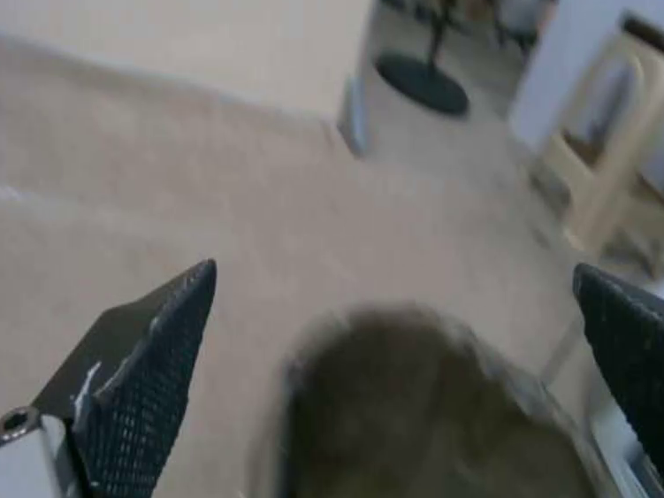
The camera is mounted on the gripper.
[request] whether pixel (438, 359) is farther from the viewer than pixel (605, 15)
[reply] no
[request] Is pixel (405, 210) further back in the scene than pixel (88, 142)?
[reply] yes
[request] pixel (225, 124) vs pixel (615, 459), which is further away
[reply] pixel (225, 124)
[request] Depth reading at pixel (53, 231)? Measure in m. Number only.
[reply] 0.612
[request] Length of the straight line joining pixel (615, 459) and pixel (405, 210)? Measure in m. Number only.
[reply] 0.552
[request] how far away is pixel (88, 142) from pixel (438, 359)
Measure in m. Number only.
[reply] 0.705
